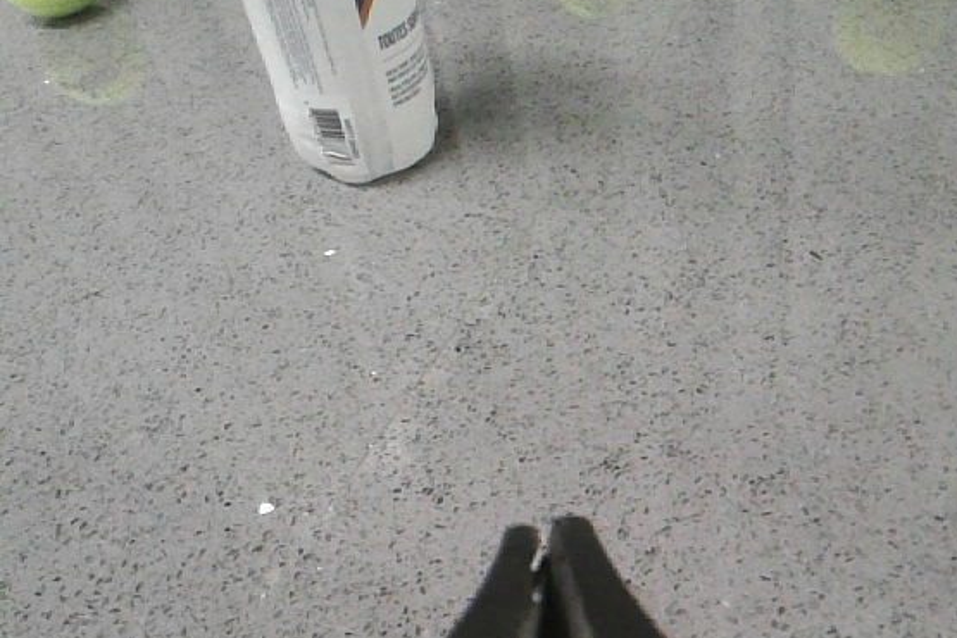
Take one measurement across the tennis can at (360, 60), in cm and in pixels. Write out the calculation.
Real size ≈ 7.2 cm
Endpoints: (269, 77), (428, 49)
Size in pixels = √((428 − 269)² + (77 − 49)²) = 161 px
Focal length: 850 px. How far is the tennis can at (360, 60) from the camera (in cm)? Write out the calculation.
Distance = focal length × real size / size in pixels = 850 × 7.2 / 161 = 38.0 cm
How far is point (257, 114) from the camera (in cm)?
46.5
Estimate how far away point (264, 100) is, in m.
0.474
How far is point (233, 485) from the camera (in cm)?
29.9
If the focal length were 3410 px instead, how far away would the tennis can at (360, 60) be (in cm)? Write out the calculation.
Distance = focal length × real size / size in pixels = 3410 × 7.2 / 161 = 152.5 cm
